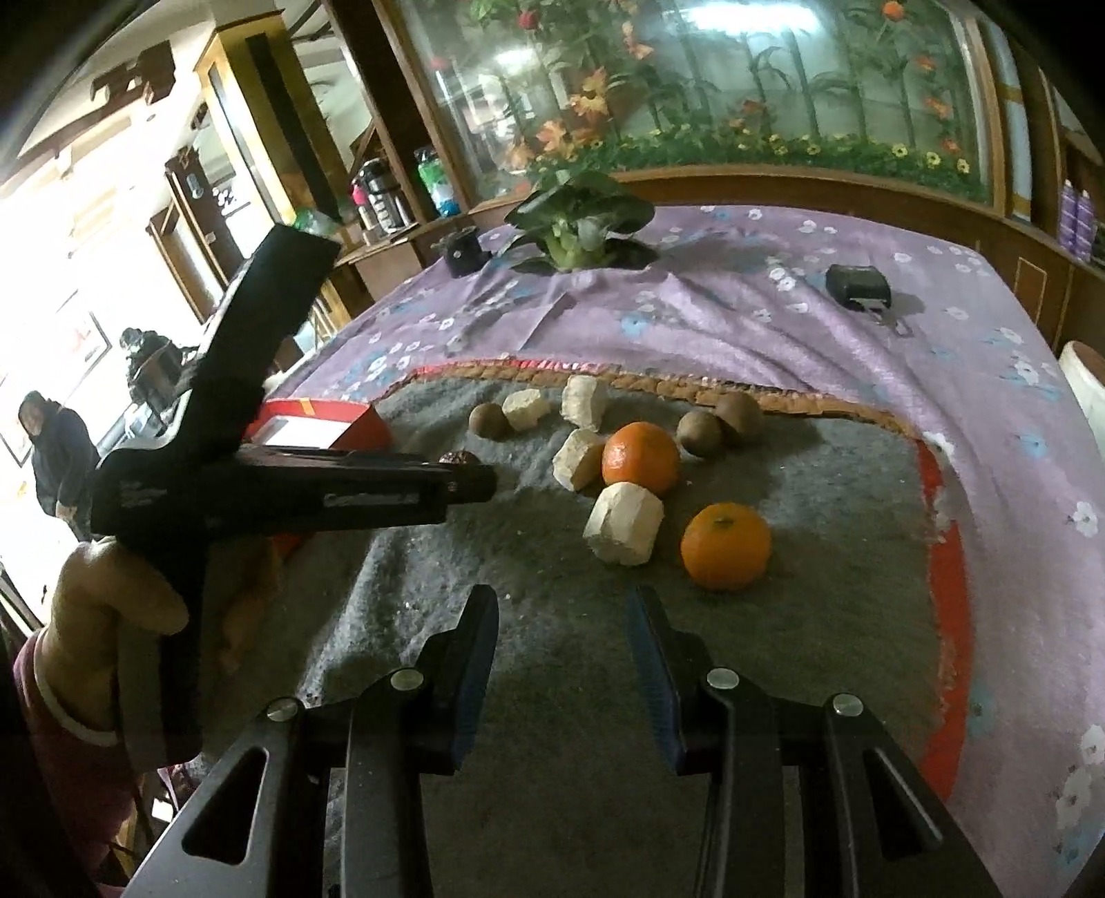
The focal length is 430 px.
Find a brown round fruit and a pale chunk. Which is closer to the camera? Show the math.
Brown round fruit: pixel (699, 428), depth ≈ 18.3 cm
Pale chunk: pixel (627, 516), depth ≈ 15.9 cm
Comparison: 15.9 < 18.3
Answer: pale chunk
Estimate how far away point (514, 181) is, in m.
1.204
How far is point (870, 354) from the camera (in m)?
0.211
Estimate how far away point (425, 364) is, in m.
0.363
